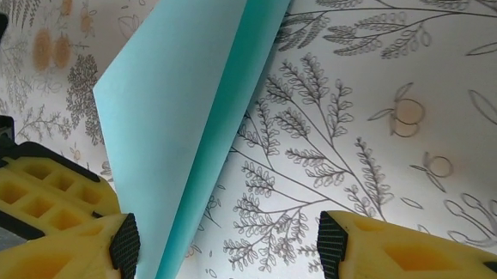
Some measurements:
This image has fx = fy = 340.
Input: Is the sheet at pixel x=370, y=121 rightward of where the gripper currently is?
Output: Yes.
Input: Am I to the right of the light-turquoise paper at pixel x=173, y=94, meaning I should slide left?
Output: Yes.
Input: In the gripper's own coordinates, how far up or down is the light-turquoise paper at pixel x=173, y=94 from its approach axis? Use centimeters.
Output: 2.5 cm up.
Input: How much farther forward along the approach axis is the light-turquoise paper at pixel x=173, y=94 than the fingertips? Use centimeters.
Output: 3.5 cm.
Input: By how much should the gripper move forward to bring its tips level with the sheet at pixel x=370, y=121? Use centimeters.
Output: 4.0 cm.
